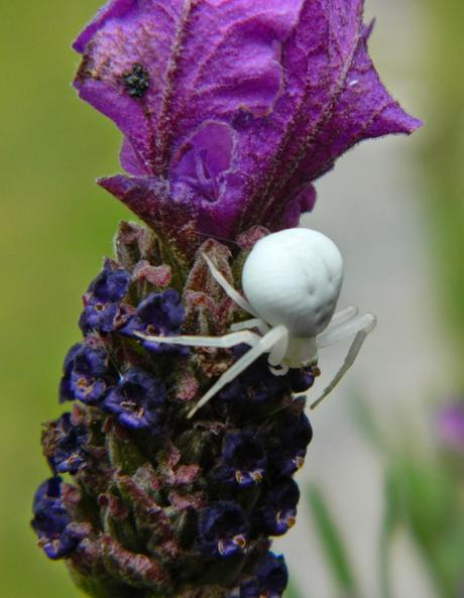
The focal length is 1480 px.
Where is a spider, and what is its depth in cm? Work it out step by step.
Location: (285, 309)
Opposite edges: (189, 411), (342, 262)
Apparent span = √((342 - 189)² + (411 - 262)²) = 214 px
Physical span ≈ 1.1 cm
Depth = focal length · physical span / apparent span = 1480 · 1.1 / 214 = 7.6 cm
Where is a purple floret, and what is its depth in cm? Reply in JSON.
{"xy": [54, 521], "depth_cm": 8.3}
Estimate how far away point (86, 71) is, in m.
0.08
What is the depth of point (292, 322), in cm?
7.7
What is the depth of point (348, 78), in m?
0.08
